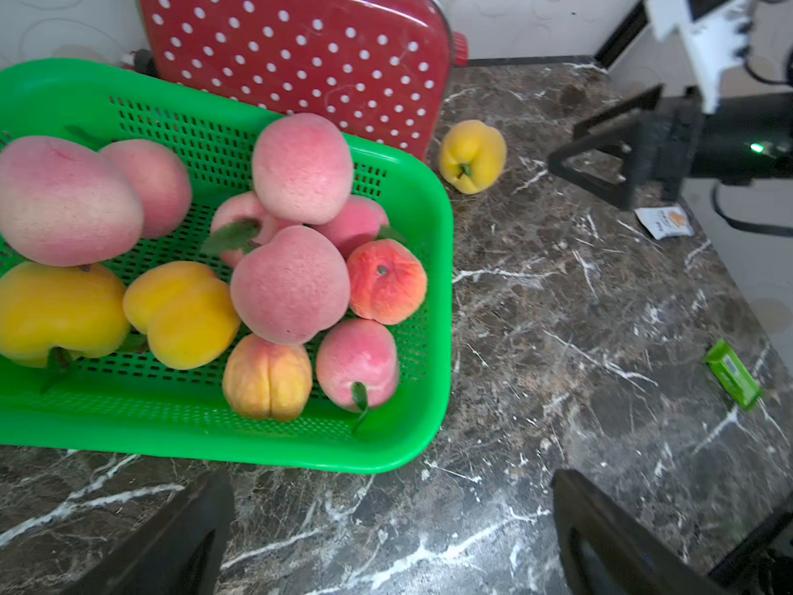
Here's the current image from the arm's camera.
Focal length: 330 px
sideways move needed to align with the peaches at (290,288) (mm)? Left: 64 mm.
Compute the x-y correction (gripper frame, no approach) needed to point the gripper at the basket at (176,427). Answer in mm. Left: 139 mm, then down: 81 mm.
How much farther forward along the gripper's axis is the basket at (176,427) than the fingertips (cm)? Approximately 9.5 cm.
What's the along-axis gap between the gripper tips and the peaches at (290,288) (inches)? Approximately 5.2 in.
